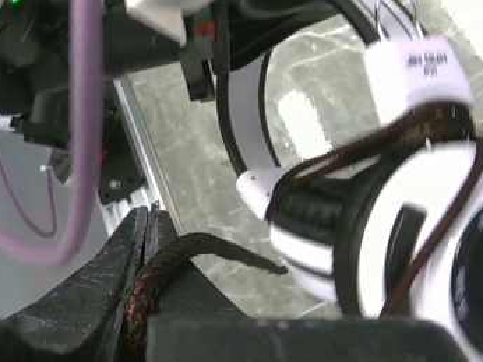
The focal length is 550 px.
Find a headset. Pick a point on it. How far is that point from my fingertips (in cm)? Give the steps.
Where the fingertips would meet: pixel (148, 219), depth ≈ 14.9 cm
Headset: pixel (444, 231), depth ≈ 19.9 cm
Ahead = object depth - fingertip depth = 19.9 - 14.9 = 5.0 cm
Right of the fingertips ≈ 10.6 cm
Down from the fingertips ≈ 1.1 cm
Distance = √(ahead² + right² + down²) = √(5.0² + 10.6² + 1.1²) = 11.8 cm
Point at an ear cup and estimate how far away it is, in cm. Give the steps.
Location: (373, 178)
Opposite edges: (338, 304), (381, 157)
Apparent size = √((381 - 338)² + (304 - 157)²) = 153 px
Real size ≈ 6.6 cm
Depth = focal length · real size / apparent size = 550 · 6.6 / 153 = 23.7 cm
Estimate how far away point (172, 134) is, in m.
0.638
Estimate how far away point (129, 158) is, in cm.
66.5
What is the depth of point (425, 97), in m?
0.225
